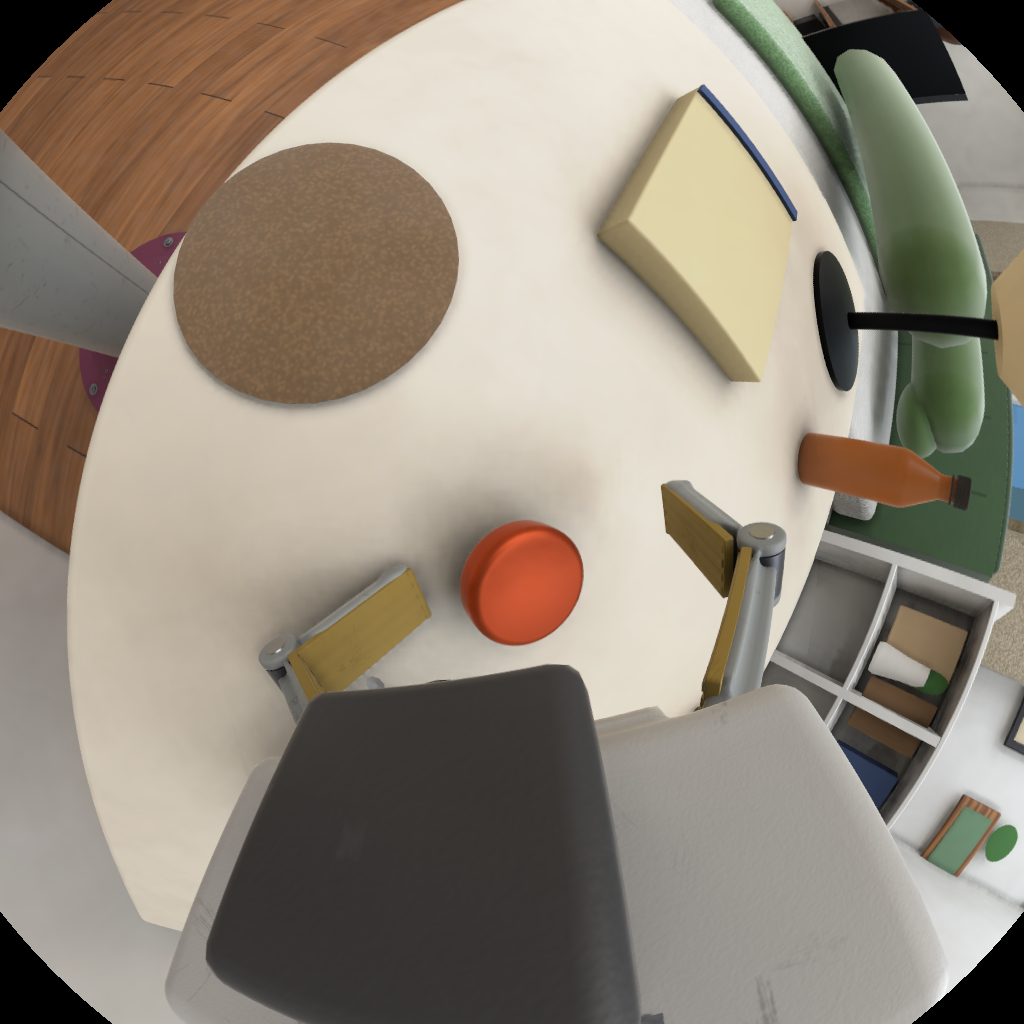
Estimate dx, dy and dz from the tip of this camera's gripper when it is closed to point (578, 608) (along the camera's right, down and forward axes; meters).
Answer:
(0.033, 0.038, 0.039)

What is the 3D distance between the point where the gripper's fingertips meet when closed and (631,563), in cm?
8.5

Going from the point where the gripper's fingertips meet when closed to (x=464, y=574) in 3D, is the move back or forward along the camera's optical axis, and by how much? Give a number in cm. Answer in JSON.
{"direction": "back", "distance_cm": 2.6}

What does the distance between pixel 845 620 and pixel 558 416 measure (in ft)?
5.353

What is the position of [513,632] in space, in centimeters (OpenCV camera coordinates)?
(0.1, 4.8, 15.0)

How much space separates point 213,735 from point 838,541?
4.963ft

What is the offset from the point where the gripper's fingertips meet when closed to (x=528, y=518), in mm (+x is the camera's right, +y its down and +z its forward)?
(4, -12, 11)

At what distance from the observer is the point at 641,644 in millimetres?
247

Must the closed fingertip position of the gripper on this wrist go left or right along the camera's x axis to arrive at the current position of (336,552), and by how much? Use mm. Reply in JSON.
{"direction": "left", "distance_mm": 74}

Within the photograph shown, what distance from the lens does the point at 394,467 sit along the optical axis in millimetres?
149

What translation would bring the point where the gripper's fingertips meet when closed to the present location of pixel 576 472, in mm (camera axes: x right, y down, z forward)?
(27, -35, 17)

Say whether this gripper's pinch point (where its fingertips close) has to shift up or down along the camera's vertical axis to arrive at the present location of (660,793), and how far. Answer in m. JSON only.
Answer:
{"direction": "down", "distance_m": 0.018}

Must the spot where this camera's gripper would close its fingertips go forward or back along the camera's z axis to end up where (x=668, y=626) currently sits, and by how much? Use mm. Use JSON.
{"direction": "forward", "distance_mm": 85}

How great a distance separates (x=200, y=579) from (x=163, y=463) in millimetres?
48

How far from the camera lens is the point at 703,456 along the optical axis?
233mm

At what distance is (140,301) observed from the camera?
0.350 m

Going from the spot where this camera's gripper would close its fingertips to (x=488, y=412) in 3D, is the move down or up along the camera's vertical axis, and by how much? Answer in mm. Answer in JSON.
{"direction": "up", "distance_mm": 58}

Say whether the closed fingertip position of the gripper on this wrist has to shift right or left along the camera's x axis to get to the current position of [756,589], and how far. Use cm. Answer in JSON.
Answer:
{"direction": "right", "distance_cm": 6.3}

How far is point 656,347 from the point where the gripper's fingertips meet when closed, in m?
0.135

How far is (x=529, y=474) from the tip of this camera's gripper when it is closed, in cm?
3.3
